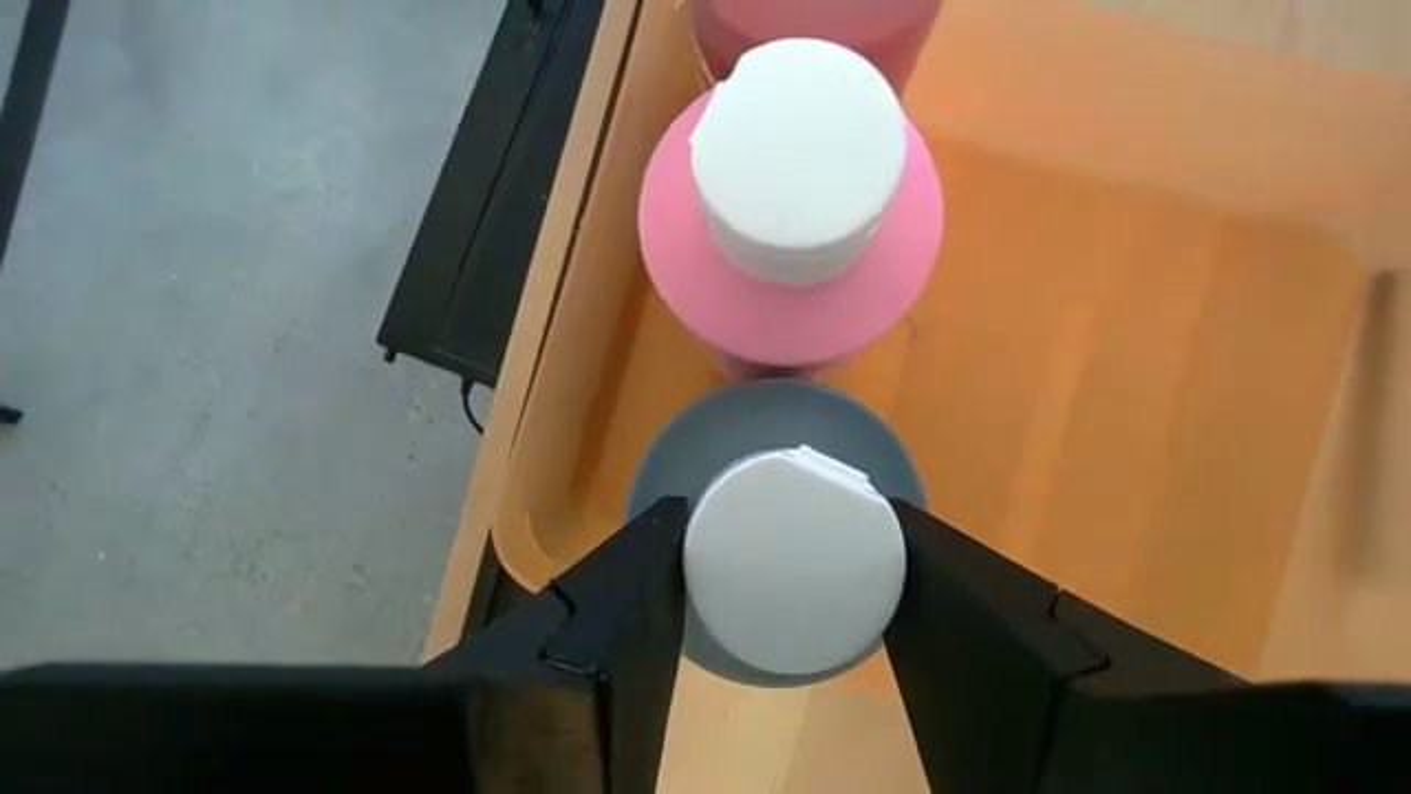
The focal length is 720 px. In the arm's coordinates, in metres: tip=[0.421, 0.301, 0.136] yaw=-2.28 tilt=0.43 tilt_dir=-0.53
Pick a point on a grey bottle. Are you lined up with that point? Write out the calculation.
Grey bottle: pixel (777, 477)
Where the gripper would land: (777, 528)
Offset right in the image ≈ -0.001 m
Offset up in the image ≈ 0.009 m
Image right, in the arm's axes = (cos(yaw), sin(yaw)) = (cos(-2.28), sin(-2.28)) = (-0.651, -0.759)
Image up, in the arm's axes = (-sin(yaw), cos(yaw)) = (0.759, -0.651)
Move = offset right × image right + offset up × image up = -0.001 × (-0.651, -0.759) + 0.009 × (0.759, -0.651) = (0.007, -0.005) m
Goal = tip + move = (0.421, 0.301) + (0.007, -0.005) = (0.428, 0.296) m
Length of the move = √(0.007² + (-0.005)²) = 0.009 m
Lined up (within 0.02 m)? 0.009 < 0.02, so yes
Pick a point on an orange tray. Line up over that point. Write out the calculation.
Orange tray: pixel (1147, 331)
Where the gripper would land: (777, 528)
Offset right in the image ≈ 0.125 m
Offset up in the image ≈ 0.053 m
Image right, in the arm's axes = (cos(yaw), sin(yaw)) = (cos(-2.28), sin(-2.28)) = (-0.651, -0.759)
Image up, in the arm's axes = (-sin(yaw), cos(yaw)) = (0.759, -0.651)
Move = offset right × image right + offset up × image up = 0.125 × (-0.651, -0.759) + 0.053 × (0.759, -0.651) = (-0.041, -0.129) m
Goal = tip + move = (0.421, 0.301) + (-0.041, -0.129) = (0.380, 0.172) m
Length of the move = √((-0.041)² + (-0.129)²) = 0.135 m
Already lined up (within 0.02 m)? 0.135 ≥ 0.02, so no
